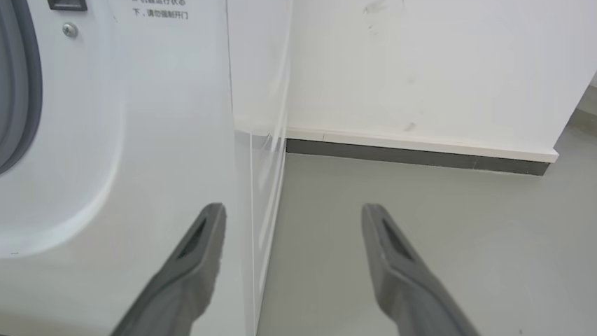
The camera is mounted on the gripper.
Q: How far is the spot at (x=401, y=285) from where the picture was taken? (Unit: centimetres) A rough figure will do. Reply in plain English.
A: The spot at (x=401, y=285) is at a depth of 8cm.
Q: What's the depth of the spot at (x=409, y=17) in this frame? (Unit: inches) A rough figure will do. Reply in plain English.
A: The estimated depth of the spot at (x=409, y=17) from the camera is 28in.
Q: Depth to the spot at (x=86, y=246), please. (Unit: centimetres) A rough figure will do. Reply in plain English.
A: Along the camera's viewing axis, the spot at (x=86, y=246) is 30cm out.
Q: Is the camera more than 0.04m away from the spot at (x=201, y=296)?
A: yep
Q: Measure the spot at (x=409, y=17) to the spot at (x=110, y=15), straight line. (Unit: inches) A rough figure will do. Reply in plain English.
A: The distance of the spot at (x=409, y=17) from the spot at (x=110, y=15) is about 26in.
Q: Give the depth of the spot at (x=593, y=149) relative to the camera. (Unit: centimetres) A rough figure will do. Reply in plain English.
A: Measured from the camera, the spot at (x=593, y=149) is 104cm away.
